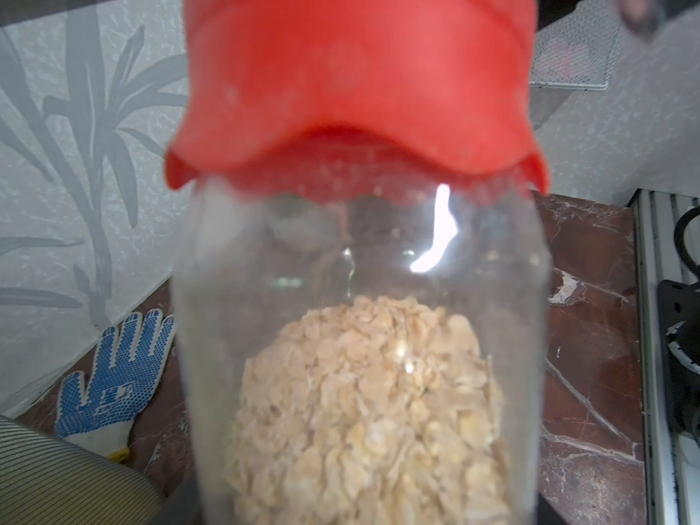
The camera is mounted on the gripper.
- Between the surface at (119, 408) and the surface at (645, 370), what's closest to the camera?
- The surface at (645, 370) is closest.
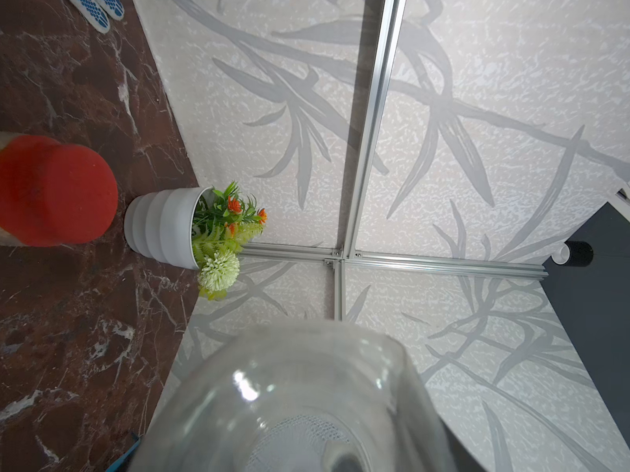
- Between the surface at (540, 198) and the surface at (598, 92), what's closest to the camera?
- The surface at (598, 92) is closest.
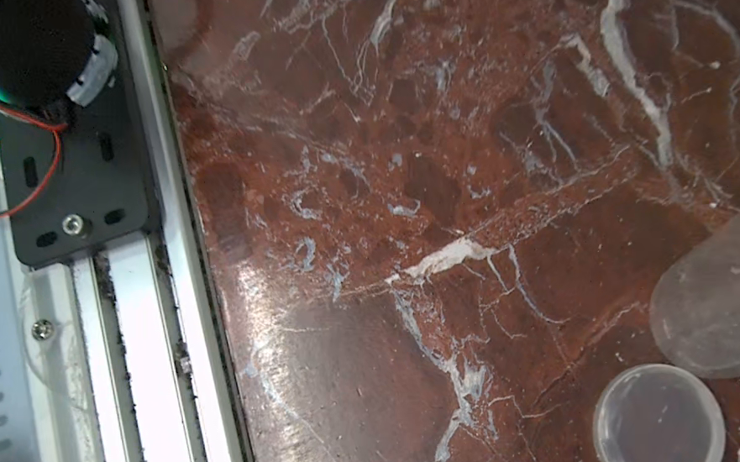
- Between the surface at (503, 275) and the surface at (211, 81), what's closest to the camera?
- The surface at (503, 275) is closest.
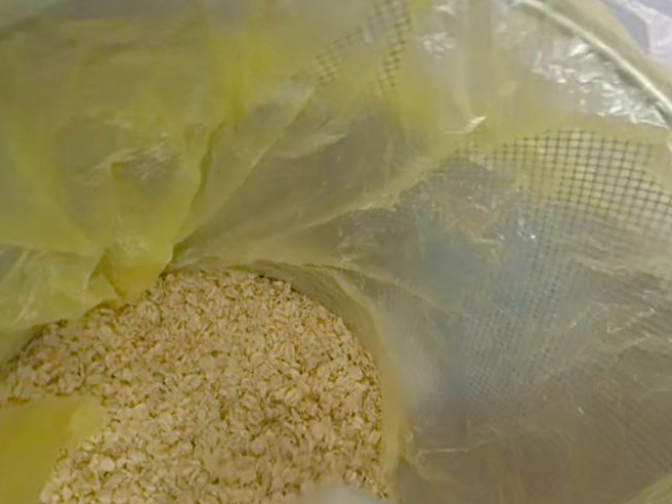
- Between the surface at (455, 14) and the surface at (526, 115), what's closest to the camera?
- The surface at (455, 14) is closest.
